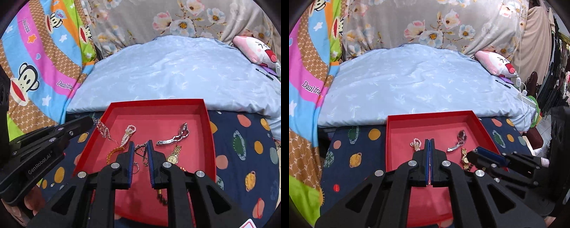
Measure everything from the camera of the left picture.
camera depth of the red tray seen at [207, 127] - 17.4 cm
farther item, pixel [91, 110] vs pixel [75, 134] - Pixel [91, 110]
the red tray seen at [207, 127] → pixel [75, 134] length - 20.9 cm
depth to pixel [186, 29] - 61.7 cm
